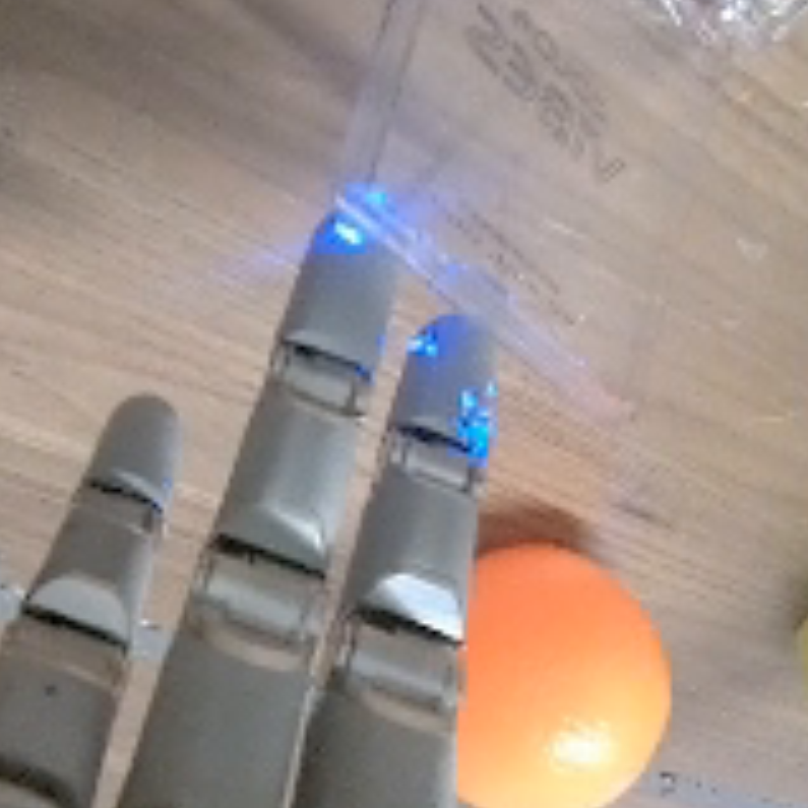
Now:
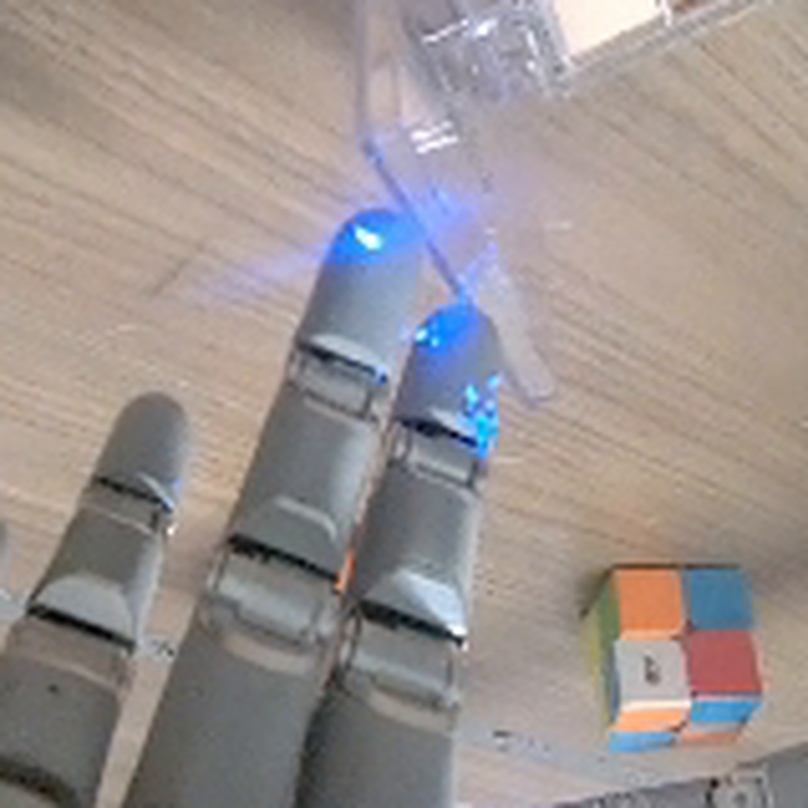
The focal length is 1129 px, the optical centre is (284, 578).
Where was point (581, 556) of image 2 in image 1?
out of view
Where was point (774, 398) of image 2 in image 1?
out of view
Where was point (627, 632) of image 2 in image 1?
out of view
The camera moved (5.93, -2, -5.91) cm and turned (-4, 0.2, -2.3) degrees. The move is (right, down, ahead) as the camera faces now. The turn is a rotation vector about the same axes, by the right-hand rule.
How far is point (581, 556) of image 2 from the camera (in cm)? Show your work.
Same point in image 1: out of view, so can't triangulate
Depth: about 41.5 cm
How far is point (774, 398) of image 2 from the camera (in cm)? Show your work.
Same point in image 1: out of view, so can't triangulate
Depth: about 33.3 cm
